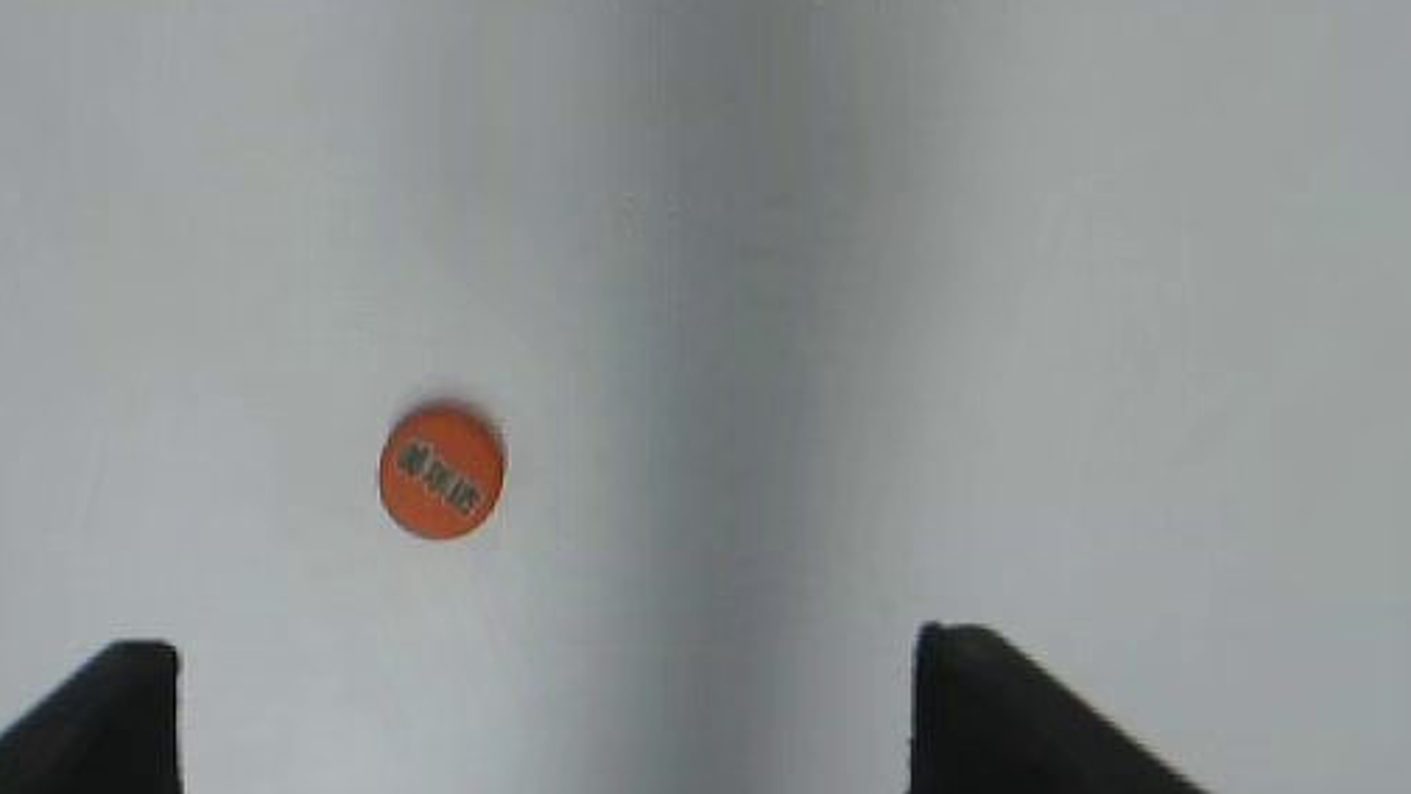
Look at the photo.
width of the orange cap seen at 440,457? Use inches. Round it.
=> 1 inch.
